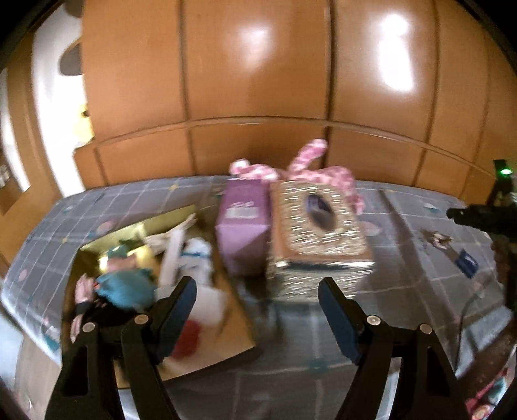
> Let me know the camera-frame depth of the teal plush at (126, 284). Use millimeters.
206
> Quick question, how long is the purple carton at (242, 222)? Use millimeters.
146
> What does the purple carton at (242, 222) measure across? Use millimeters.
65
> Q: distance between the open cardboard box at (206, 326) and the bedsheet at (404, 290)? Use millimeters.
313
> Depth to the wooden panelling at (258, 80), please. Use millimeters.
393
